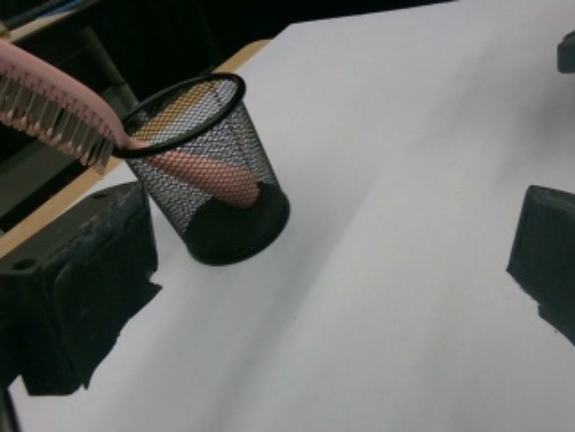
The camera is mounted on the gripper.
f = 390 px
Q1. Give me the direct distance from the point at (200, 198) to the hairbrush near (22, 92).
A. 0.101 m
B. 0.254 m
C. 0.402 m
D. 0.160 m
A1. A

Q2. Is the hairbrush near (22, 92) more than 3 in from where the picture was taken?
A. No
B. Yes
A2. B

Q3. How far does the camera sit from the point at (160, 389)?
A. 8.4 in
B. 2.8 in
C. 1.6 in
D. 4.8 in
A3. A

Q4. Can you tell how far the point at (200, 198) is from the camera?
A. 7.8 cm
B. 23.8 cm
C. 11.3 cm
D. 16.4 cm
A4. B

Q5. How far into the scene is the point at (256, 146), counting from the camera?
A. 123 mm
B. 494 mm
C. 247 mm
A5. C

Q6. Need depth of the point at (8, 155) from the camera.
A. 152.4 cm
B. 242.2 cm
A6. A

